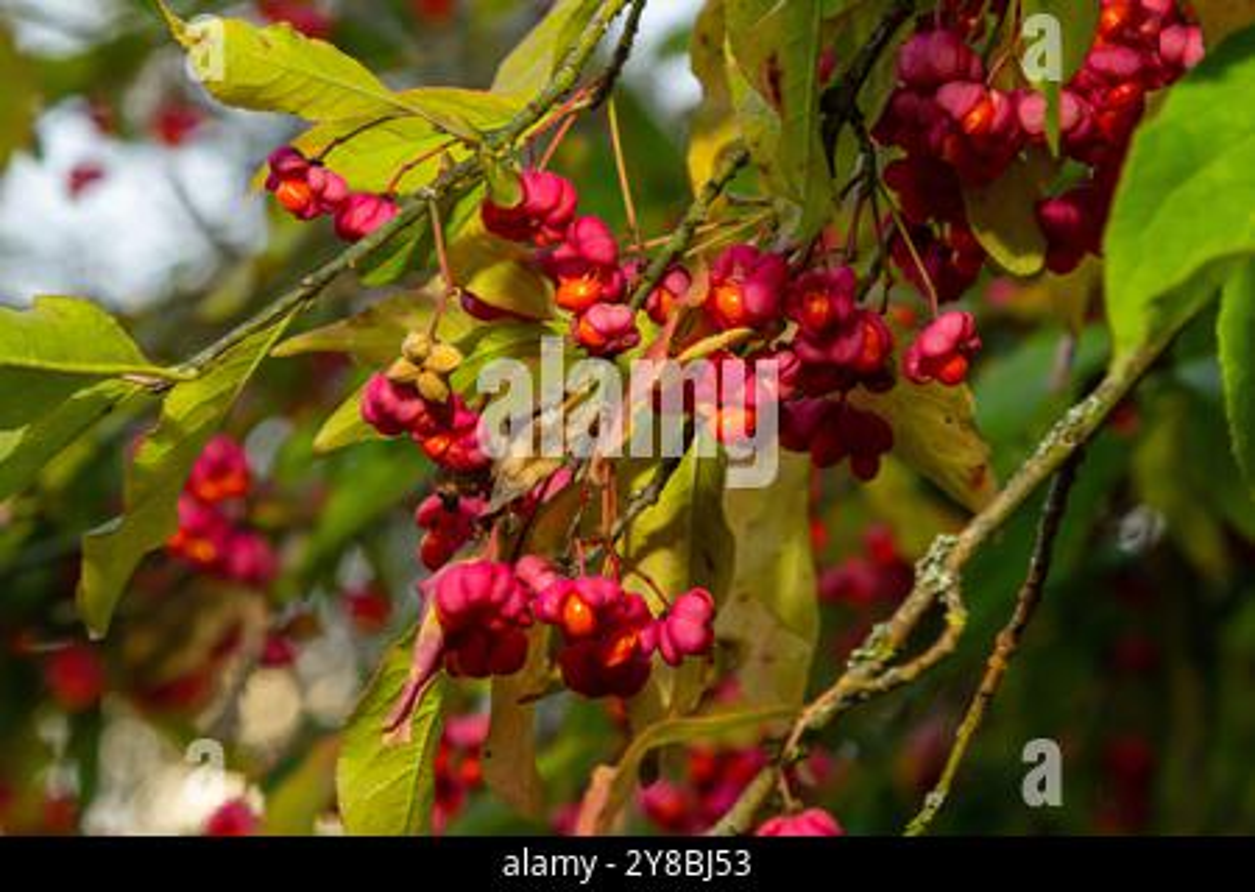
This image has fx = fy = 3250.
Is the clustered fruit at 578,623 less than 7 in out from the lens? nope
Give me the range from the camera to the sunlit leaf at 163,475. 17.8 in
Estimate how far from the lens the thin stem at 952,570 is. 18.9 in
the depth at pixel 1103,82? 17.4 in
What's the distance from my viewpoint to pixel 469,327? 17.9 in
